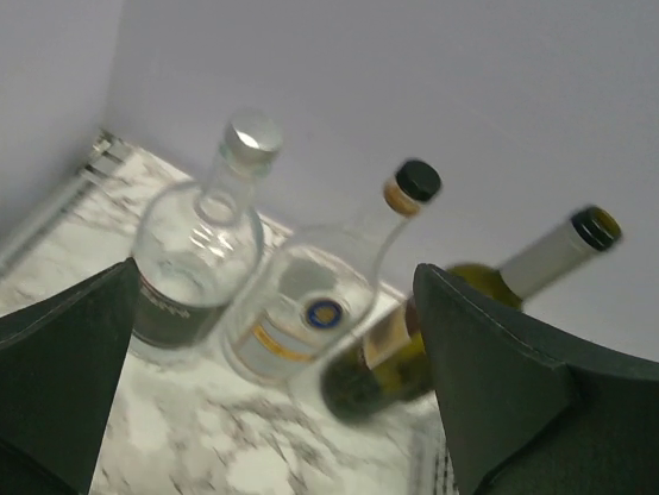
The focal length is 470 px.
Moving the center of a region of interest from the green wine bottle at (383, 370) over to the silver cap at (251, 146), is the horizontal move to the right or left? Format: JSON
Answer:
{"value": "left"}
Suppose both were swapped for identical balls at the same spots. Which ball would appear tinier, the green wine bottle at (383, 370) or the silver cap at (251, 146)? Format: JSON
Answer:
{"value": "the green wine bottle"}
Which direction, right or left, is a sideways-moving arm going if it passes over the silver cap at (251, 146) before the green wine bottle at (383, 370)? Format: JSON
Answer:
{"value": "right"}
